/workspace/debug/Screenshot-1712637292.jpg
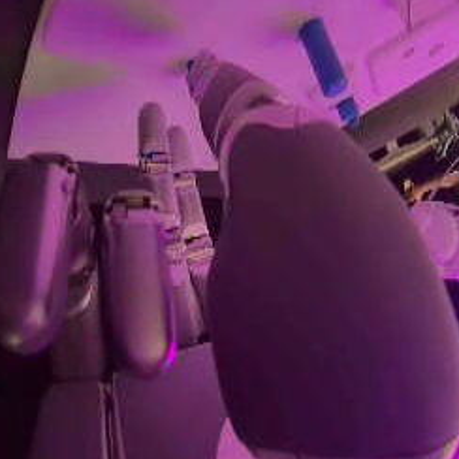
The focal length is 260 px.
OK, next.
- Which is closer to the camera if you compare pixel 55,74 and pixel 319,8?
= pixel 55,74
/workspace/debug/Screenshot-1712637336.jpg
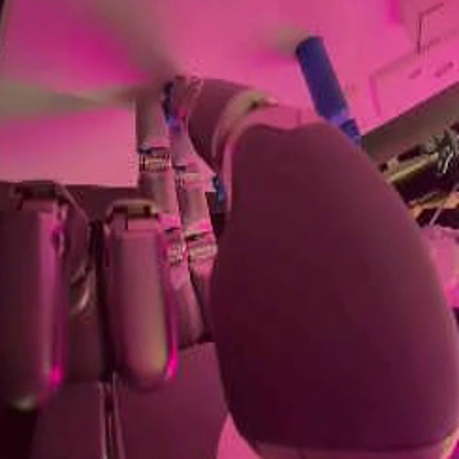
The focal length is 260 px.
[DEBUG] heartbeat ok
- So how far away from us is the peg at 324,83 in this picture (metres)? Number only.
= 0.107
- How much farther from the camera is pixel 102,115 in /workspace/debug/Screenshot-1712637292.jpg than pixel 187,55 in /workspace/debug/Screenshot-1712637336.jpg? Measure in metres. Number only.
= 0.045
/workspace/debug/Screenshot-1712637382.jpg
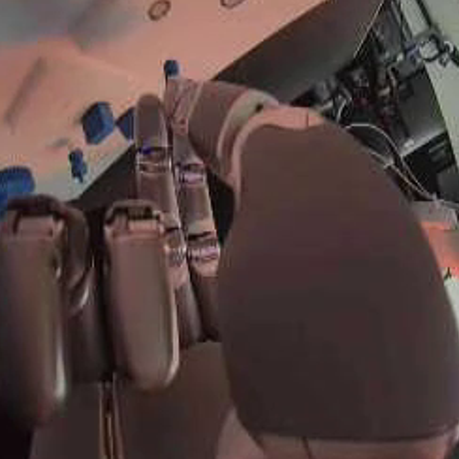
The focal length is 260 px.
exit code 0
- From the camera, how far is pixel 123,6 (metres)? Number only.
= 0.096
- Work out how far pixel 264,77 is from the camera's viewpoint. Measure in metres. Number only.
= 0.333
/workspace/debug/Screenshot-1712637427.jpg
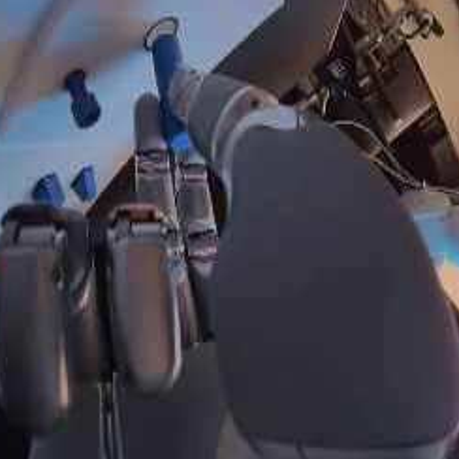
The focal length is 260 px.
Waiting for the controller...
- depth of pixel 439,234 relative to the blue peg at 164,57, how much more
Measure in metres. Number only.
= 0.239
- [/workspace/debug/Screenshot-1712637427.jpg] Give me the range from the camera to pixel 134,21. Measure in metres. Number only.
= 0.100
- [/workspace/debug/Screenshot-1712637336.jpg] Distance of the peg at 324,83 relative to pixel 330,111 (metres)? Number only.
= 0.012
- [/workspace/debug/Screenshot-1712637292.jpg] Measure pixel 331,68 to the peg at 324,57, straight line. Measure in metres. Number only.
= 0.007
